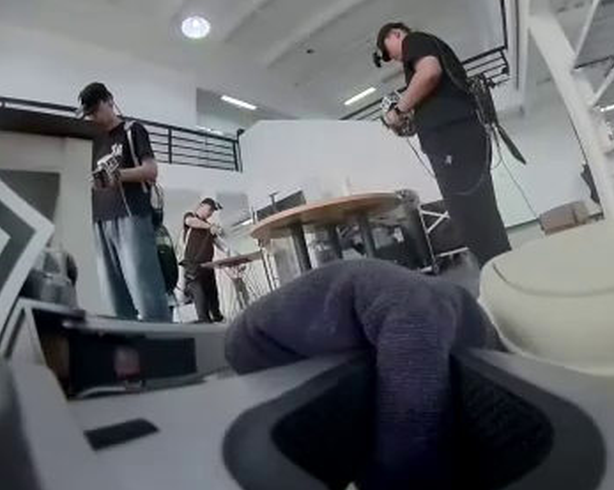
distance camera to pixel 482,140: 1.00 m
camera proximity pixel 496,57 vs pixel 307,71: pixel 496,57
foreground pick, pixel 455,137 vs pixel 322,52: pixel 455,137
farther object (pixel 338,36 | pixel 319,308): pixel 338,36
